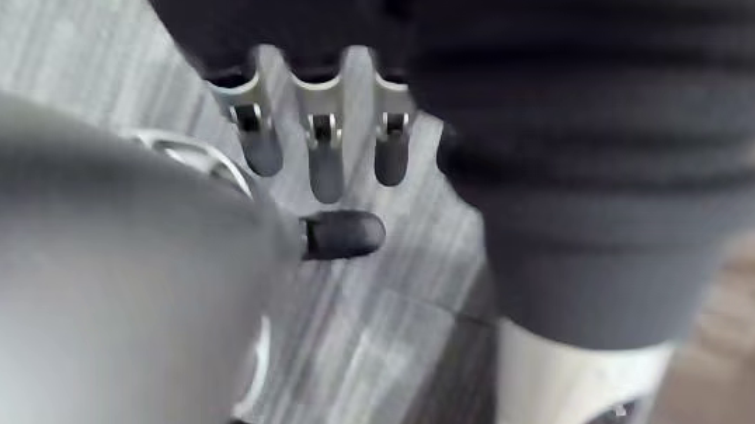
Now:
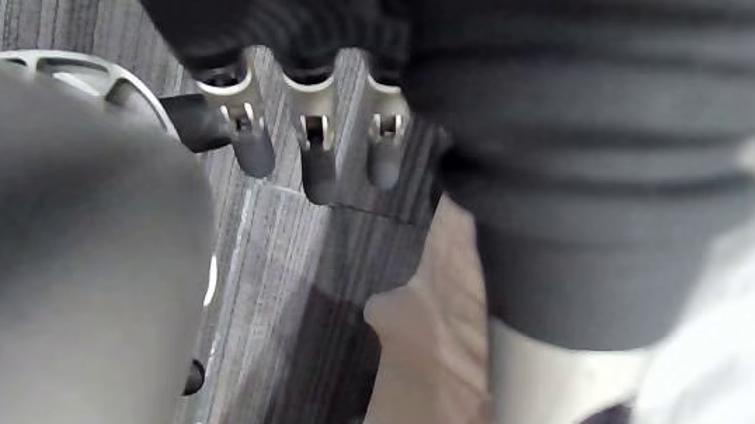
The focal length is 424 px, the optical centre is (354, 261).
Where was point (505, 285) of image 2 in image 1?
on the gripper
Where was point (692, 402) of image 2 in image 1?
out of view
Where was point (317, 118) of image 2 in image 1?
on the gripper
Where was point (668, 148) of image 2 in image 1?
on the gripper
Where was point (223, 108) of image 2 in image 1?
on the gripper
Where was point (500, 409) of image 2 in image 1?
on the gripper
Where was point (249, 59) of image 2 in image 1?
on the gripper
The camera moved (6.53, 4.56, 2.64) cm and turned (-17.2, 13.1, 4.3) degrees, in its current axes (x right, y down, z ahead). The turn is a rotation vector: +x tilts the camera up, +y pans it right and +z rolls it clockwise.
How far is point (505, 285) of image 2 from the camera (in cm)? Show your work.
Match in image 1: it moves with the camera, so can't triangulate
Depth: about 6.3 cm
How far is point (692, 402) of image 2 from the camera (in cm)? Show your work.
Match in image 1: out of view, so can't triangulate
Depth: about 19.3 cm
